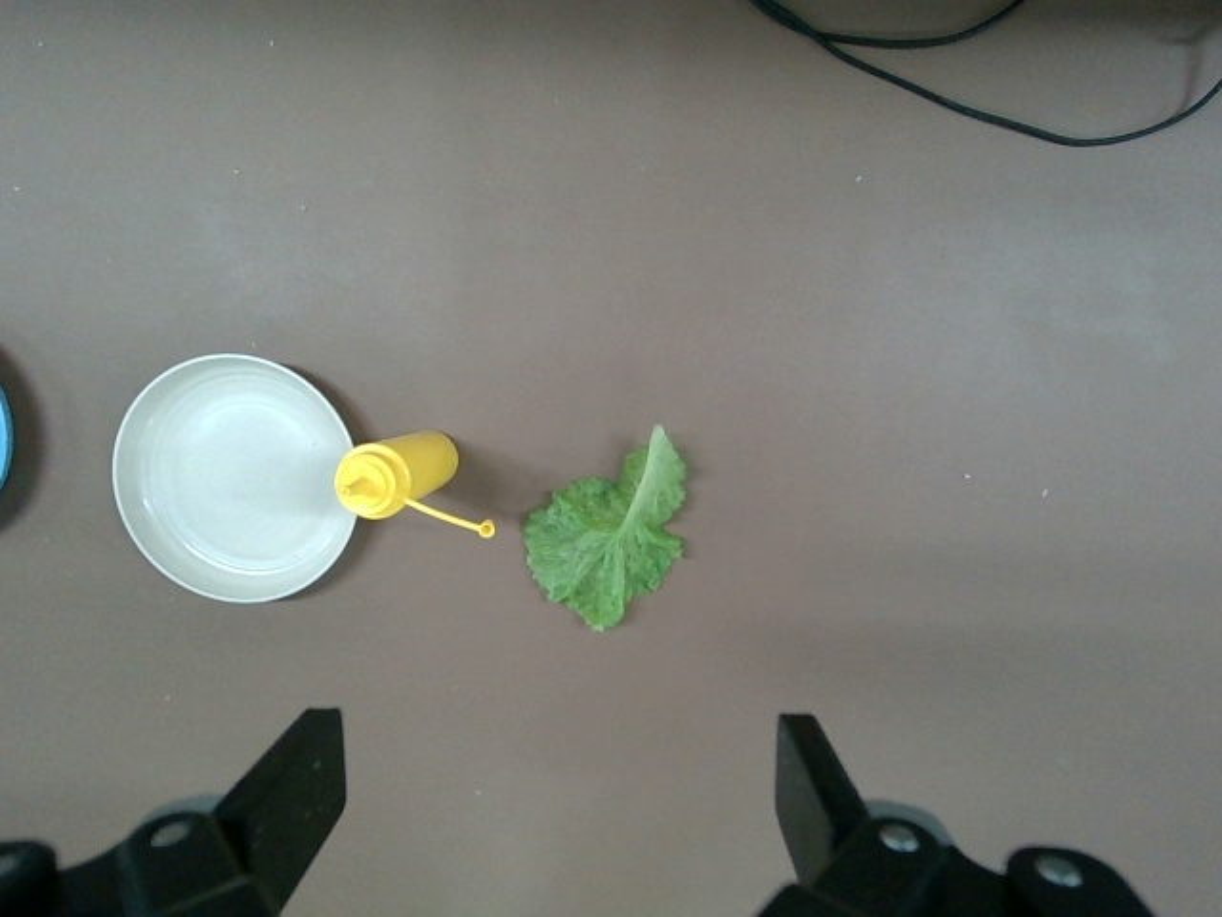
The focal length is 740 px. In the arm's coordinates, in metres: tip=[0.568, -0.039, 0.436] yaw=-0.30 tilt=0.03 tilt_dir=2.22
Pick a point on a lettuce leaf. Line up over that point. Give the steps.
Lettuce leaf: pixel (611, 537)
Spot straight below the gripper: (611, 483)
Gap right in the image ≈ 0.000 m
Gap up in the image ≈ -0.042 m
Image right, in the arm's axes = (cos(yaw), sin(yaw)) = (cos(-0.30), sin(-0.30)) = (0.955, -0.296)
Image up, in the arm's axes = (-sin(yaw), cos(yaw)) = (0.296, 0.955)
Move = gap right · image right + gap up · image up = 0.000 · (0.955, -0.296) + (-0.042) · (0.296, 0.955) = (-0.012, -0.040) m
New position = tip + move = (0.568, -0.039) + (-0.012, -0.040) = (0.556, -0.079) m
Distance to move = √((-0.012)² + (-0.040)²) = 0.042 m
Lined up before the move (within 0.02 m)? 0.042 ≥ 0.02, so no
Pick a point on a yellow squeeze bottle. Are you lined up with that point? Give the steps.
Yellow squeeze bottle: pixel (396, 476)
Spot straight below the gripper: (611, 483)
Gap right in the image ≈ -0.129 m
Gap up in the image ≈ 0.023 m
Image right, in the arm's axes = (cos(yaw), sin(yaw)) = (cos(-0.30), sin(-0.30)) = (0.955, -0.296)
Image up, in the arm's axes = (-sin(yaw), cos(yaw)) = (0.296, 0.955)
Move = gap right · image right + gap up · image up = -0.129 · (0.955, -0.296) + 0.023 · (0.296, 0.955) = (-0.116, 0.060) m
New position = tip + move = (0.568, -0.039) + (-0.116, 0.060) = (0.452, 0.021) m
Distance to move = √((-0.116)² + 0.060²) = 0.131 m
Lined up (within 0.02 m)? 0.131 ≥ 0.02, so no
